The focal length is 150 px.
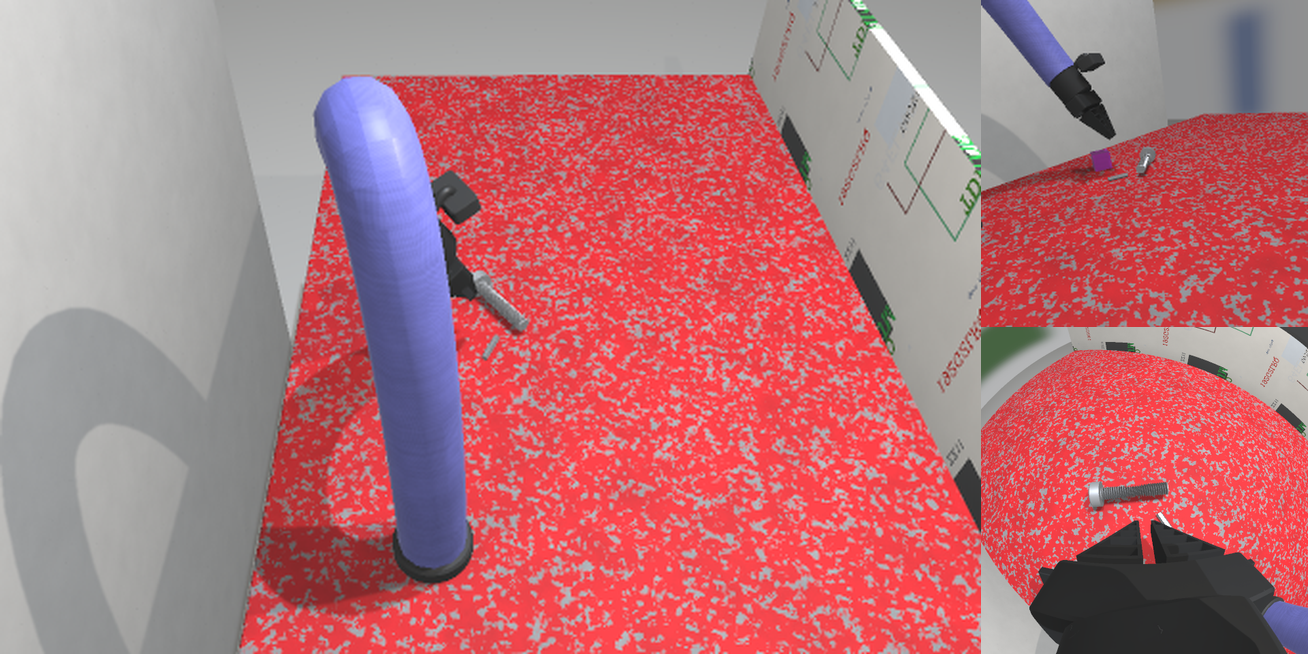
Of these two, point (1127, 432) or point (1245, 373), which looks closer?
point (1127, 432)

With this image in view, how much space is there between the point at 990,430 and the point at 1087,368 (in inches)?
16.49

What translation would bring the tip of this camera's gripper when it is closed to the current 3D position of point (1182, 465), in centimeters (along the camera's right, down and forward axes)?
(6.7, -7.9, 12.0)

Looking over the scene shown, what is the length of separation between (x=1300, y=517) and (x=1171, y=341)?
674 mm

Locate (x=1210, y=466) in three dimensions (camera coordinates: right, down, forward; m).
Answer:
(0.124, -0.044, 0.265)

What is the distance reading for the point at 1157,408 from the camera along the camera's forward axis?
0.312 metres

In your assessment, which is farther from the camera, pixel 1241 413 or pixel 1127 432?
pixel 1241 413

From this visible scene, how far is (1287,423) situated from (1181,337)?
19.27 inches

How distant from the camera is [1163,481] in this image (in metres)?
0.252

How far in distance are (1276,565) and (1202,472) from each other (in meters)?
0.255

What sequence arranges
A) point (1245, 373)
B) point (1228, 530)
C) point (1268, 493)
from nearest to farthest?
point (1228, 530) < point (1268, 493) < point (1245, 373)

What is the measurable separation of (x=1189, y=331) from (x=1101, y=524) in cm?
62.7

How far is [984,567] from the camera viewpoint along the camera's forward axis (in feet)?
0.938

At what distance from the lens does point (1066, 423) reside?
0.295 metres

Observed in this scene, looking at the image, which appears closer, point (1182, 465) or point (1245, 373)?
point (1182, 465)

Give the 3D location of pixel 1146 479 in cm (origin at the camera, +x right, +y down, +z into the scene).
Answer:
(0.4, -1.9, 25.2)

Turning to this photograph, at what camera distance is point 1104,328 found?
0.356 meters

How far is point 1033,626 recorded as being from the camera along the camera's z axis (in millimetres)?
245

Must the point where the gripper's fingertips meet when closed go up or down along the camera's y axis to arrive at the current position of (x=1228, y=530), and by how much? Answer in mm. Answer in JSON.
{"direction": "down", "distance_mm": 33}

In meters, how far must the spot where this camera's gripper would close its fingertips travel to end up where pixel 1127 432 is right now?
0.208

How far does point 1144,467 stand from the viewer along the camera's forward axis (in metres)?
0.259

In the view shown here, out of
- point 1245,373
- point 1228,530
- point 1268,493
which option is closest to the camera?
point 1228,530

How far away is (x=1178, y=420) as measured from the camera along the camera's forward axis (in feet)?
0.989

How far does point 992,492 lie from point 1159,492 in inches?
15.02

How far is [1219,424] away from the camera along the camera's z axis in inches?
12.07

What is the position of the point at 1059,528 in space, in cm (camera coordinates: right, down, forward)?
(-14.1, 6.3, 21.8)

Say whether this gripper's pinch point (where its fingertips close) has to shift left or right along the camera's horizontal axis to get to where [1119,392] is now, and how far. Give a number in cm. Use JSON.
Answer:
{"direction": "left", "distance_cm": 6.1}
